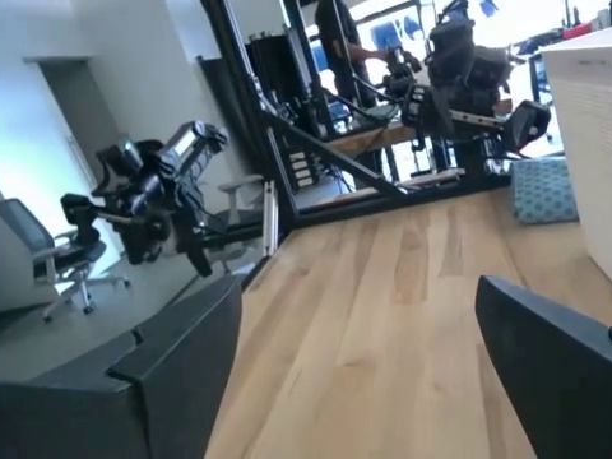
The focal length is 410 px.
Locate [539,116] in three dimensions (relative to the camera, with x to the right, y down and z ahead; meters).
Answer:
(0.297, -0.143, 0.510)

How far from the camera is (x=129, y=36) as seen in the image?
3.906m

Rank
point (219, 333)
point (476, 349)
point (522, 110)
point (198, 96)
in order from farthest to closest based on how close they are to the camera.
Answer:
point (198, 96), point (522, 110), point (476, 349), point (219, 333)

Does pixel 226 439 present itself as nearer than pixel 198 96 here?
Yes

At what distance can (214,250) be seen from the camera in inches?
37.15

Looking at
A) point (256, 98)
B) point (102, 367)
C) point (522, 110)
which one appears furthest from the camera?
point (256, 98)

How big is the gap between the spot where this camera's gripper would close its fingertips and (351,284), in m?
0.445

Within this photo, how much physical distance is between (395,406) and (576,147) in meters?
0.285

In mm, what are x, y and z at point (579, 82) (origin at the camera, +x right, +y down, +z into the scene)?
(219, -118, 319)

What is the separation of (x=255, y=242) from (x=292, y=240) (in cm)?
11.5

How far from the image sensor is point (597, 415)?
0.064 m

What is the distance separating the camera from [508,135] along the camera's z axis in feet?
1.695

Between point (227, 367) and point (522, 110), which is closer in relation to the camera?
point (227, 367)

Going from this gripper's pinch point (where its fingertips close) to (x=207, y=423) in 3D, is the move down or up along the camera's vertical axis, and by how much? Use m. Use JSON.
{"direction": "down", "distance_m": 0.020}

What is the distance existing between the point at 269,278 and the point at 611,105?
1.625 feet

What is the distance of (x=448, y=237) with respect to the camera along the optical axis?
586 millimetres

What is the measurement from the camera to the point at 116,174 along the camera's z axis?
2.551 ft

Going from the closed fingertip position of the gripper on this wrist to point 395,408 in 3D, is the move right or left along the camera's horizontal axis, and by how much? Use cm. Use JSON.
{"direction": "right", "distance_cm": 5.4}

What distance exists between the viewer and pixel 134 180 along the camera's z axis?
78.9 centimetres

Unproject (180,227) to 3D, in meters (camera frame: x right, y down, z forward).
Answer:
(-0.269, -0.004, 0.912)

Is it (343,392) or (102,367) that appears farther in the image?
(343,392)

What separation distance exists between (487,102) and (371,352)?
355mm

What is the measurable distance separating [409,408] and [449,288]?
6.94 inches

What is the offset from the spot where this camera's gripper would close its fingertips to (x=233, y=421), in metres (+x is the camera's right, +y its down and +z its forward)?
(-0.081, 0.153, 0.267)

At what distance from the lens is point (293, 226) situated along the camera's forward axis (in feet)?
2.811

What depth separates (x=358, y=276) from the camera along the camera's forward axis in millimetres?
565

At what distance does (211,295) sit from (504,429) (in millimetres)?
267
